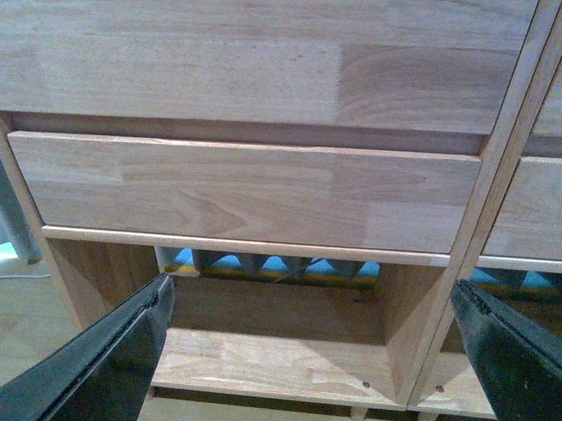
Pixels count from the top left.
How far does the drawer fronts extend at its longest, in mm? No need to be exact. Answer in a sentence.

At its longest, the drawer fronts measure roughly 543 millimetres.

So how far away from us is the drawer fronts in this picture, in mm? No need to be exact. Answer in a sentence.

Measured from the camera, the drawer fronts are 420 millimetres away.

